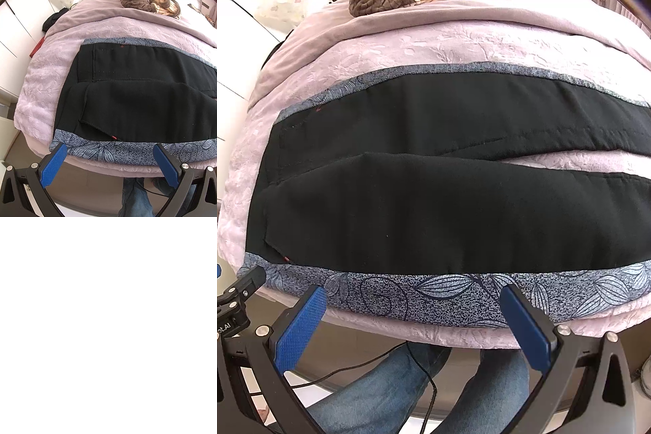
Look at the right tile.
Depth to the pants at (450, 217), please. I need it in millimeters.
172 millimeters

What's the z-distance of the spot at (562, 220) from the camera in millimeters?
156 millimeters

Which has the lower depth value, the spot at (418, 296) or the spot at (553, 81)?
the spot at (418, 296)

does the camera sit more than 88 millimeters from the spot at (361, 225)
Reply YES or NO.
YES

